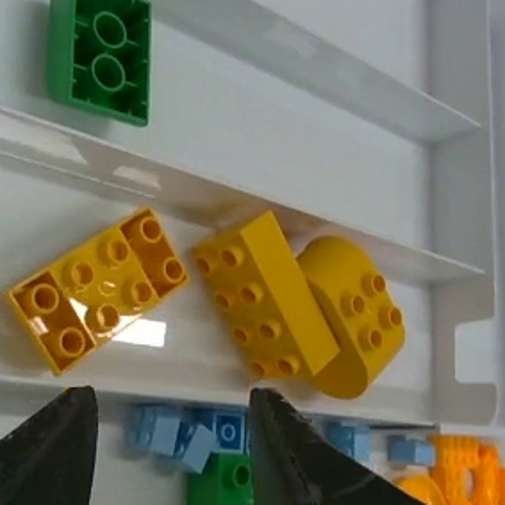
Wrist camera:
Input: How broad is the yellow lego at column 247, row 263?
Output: Best guess: 3.5 centimetres.
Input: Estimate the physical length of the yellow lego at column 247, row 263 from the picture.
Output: 6.3 centimetres or so.
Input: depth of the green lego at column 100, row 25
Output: Depth: 24.6 centimetres.
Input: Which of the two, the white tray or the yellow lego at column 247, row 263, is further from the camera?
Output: The white tray sits farther back.
